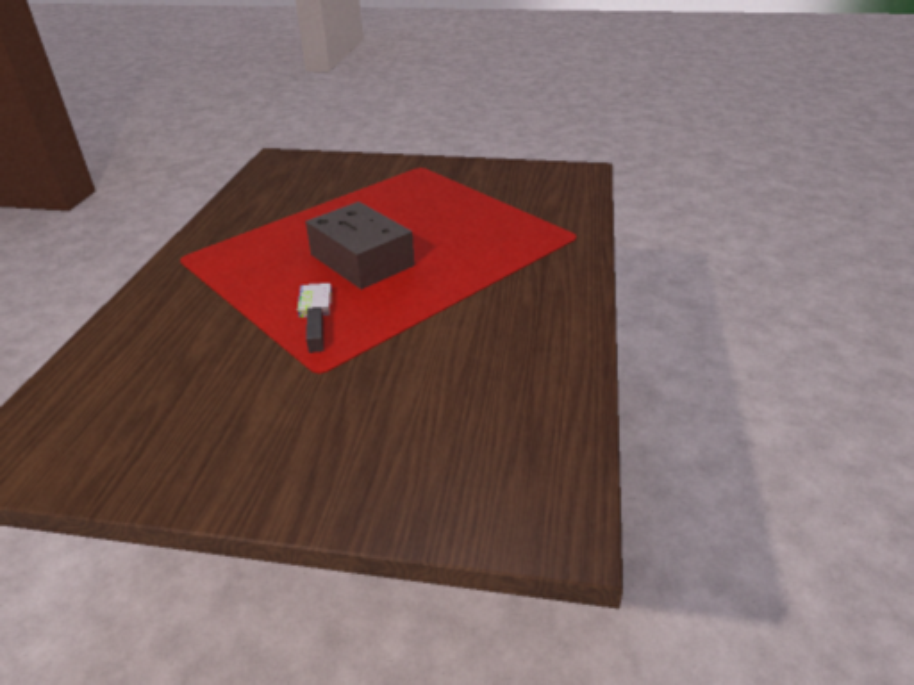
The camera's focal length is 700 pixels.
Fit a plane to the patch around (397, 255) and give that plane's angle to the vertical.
0 deg
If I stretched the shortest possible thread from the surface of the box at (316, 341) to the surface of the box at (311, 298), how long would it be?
0.9 cm
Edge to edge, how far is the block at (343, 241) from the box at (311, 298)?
2.9 cm
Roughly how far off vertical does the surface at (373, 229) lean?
89 deg
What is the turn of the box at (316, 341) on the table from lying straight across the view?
82 deg
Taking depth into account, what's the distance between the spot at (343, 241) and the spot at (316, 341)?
16.0 cm
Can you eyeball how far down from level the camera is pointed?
37 deg
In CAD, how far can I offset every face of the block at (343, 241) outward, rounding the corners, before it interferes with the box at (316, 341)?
7.4 cm
